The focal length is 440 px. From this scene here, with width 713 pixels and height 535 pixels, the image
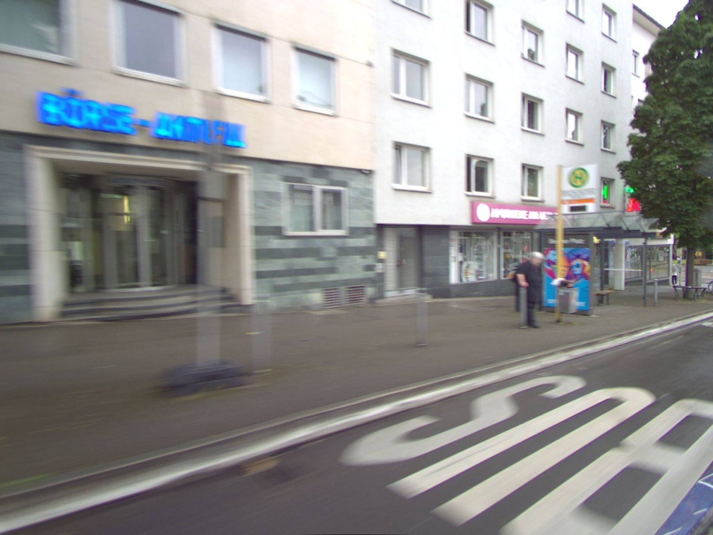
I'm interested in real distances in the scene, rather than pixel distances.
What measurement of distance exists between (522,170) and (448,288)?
18.7ft

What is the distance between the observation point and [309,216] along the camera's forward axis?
12.0m

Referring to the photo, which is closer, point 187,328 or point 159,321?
point 187,328

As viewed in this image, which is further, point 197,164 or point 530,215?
point 530,215

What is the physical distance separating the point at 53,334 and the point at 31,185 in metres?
2.65

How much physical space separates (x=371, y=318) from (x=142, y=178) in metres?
6.14

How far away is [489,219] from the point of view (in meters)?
15.8

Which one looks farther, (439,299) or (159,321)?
(439,299)

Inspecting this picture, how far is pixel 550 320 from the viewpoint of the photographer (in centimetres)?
1005

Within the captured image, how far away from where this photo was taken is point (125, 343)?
6920 mm

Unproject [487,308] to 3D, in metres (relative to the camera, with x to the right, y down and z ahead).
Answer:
(3.82, 1.15, 12.90)

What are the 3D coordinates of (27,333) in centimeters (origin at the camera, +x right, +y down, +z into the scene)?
(-548, 105, 740)

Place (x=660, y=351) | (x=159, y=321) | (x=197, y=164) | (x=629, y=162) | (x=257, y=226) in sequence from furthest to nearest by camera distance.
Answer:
(x=629, y=162), (x=257, y=226), (x=197, y=164), (x=159, y=321), (x=660, y=351)

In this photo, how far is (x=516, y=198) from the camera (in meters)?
17.1

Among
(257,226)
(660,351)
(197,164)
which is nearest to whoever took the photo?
(660,351)

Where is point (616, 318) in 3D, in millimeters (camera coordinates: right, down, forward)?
(6238, 1190, 10612)

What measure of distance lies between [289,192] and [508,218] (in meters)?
8.89

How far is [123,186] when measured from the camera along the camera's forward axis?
33.7ft

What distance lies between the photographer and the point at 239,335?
25.5 feet

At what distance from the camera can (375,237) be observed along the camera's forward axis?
12791 mm

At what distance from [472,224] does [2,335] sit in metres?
13.9

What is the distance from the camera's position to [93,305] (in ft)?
29.8

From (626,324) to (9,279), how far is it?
12.3m
